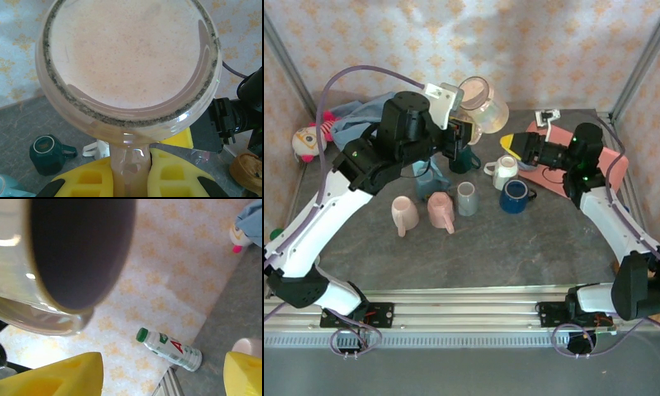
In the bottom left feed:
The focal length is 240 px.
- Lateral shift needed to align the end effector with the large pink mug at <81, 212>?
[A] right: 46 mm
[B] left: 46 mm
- [B]
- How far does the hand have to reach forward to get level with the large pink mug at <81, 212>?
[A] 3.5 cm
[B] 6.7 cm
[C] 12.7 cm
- [B]
